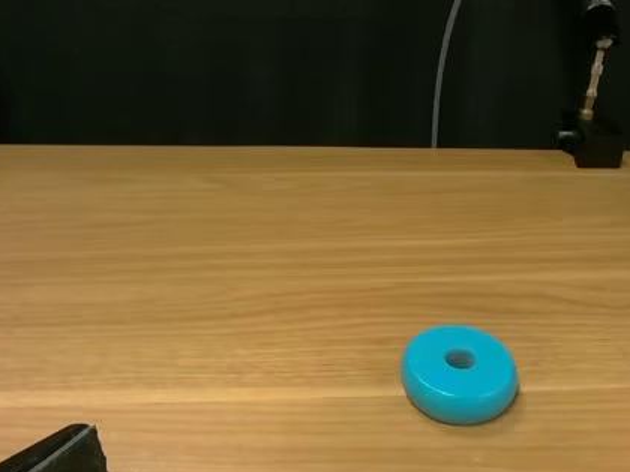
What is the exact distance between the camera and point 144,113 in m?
0.676

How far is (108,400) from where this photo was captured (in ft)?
1.024

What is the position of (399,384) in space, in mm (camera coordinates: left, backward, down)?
(-46, -315, 81)

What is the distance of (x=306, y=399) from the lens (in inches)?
12.12

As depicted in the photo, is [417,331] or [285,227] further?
[285,227]

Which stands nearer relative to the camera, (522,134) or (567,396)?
(567,396)

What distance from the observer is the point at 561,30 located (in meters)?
0.614

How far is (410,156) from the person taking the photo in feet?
1.952

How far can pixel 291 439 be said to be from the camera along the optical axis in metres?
0.285

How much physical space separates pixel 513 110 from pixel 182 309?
1.501 ft

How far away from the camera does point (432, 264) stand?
1.374 ft

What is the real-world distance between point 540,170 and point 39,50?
532 mm

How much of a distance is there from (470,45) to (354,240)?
306 millimetres

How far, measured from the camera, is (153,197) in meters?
0.519

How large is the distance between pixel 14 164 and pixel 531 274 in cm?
48.0

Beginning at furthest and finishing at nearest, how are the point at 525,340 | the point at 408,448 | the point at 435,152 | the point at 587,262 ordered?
the point at 435,152 > the point at 587,262 > the point at 525,340 > the point at 408,448

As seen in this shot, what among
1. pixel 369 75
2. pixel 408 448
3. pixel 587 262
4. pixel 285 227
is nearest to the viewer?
pixel 408 448

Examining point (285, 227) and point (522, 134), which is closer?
point (285, 227)

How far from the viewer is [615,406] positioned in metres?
0.293

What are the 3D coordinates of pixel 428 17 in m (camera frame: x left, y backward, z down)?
(-0.119, -0.612, -0.229)

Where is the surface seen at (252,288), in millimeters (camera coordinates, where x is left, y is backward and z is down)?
(41, -399, 35)

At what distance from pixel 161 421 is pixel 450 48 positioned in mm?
498

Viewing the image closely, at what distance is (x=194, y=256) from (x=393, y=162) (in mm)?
239
